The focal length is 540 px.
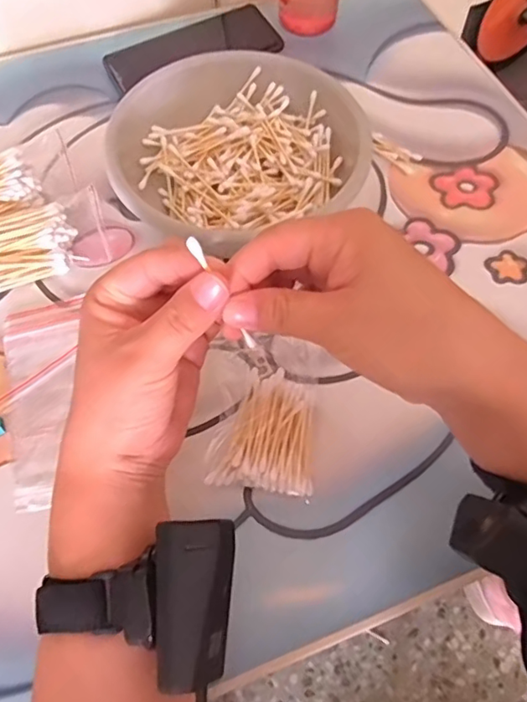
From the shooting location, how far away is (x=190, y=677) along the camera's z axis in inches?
8.68

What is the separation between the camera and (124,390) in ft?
0.822

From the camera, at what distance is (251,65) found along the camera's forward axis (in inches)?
17.76

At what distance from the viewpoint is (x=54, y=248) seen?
407 millimetres

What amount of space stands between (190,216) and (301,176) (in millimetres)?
98

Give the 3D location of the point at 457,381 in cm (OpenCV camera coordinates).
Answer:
(8.2, 1.3, 22.9)

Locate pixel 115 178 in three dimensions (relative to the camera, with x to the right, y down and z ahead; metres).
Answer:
(-0.105, -0.122, 0.388)

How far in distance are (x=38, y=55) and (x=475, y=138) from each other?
43.8 cm

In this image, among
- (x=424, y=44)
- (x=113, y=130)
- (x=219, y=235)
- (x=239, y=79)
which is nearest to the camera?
(x=219, y=235)

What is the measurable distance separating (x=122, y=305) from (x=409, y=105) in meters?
0.391

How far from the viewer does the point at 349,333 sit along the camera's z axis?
232 mm

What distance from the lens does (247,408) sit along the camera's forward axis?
0.352m

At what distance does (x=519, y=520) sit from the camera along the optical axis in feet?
0.792

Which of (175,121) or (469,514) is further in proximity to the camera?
(175,121)

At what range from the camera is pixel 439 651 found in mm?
760

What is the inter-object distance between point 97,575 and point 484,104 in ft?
1.708

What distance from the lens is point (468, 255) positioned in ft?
1.437

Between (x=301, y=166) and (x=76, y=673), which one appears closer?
(x=76, y=673)

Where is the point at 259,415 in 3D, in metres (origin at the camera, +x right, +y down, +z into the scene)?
(-0.003, 0.042, 0.347)

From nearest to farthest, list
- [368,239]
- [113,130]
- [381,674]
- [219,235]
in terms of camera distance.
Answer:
[368,239], [219,235], [113,130], [381,674]

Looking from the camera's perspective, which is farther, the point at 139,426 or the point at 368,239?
the point at 139,426

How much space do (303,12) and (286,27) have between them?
2.1 centimetres

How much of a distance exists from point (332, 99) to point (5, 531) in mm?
389
